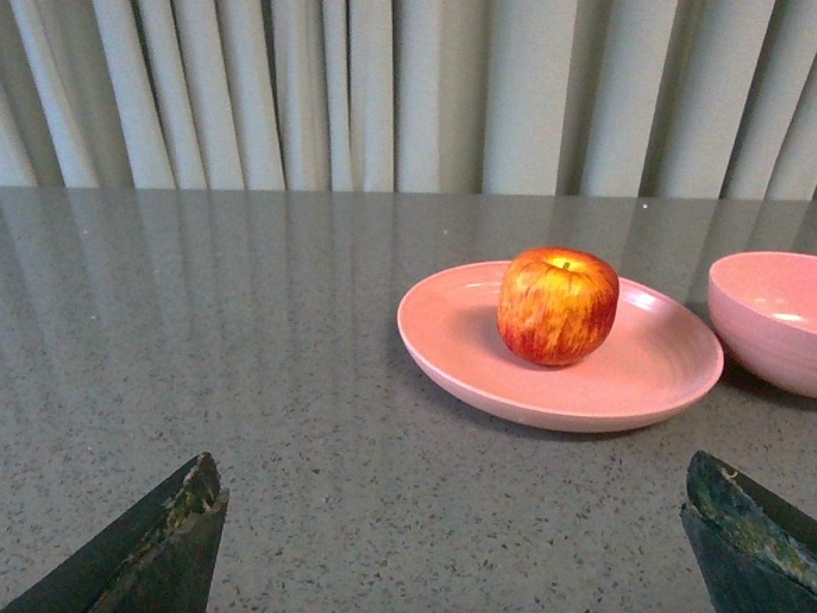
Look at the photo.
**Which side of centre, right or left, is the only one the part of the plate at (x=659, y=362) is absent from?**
left

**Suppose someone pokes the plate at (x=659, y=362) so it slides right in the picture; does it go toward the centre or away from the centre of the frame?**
away from the centre

